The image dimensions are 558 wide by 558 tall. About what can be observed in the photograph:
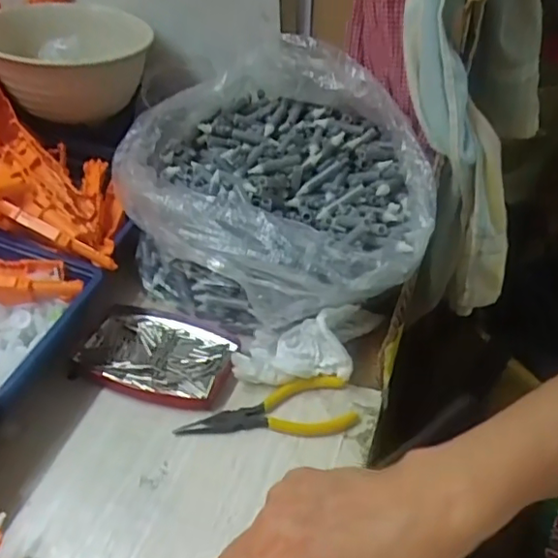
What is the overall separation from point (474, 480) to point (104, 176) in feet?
1.40

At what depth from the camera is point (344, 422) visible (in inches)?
16.92

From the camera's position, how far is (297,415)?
0.43 metres

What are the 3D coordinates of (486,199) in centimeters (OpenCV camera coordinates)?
(16.9, -6.5, 48.3)

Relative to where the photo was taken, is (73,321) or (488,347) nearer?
(73,321)

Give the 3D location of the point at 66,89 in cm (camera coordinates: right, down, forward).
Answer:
(-21.2, -18.9, 59.5)

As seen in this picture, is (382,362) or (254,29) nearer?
(382,362)

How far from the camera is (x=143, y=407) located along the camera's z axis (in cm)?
44.1

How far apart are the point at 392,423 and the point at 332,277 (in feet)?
0.76

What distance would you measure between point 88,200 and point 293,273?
0.22 metres

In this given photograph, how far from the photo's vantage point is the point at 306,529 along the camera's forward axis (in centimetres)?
24.9

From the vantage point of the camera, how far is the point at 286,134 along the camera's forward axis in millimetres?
581

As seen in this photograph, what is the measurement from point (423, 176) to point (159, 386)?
0.881 feet

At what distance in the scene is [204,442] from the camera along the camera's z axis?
0.42 metres

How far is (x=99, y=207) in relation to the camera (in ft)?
1.78

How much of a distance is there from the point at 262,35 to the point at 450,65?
0.730 feet

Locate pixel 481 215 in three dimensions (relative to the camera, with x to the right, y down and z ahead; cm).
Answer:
(16.7, -5.2, 49.0)

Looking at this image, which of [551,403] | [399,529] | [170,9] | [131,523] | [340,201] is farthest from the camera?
[170,9]

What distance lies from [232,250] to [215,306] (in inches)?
2.32

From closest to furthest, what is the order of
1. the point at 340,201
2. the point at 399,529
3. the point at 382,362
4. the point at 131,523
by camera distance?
the point at 399,529 < the point at 131,523 < the point at 382,362 < the point at 340,201

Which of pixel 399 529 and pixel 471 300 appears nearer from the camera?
pixel 399 529

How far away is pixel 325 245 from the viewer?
462mm

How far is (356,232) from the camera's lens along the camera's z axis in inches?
18.58
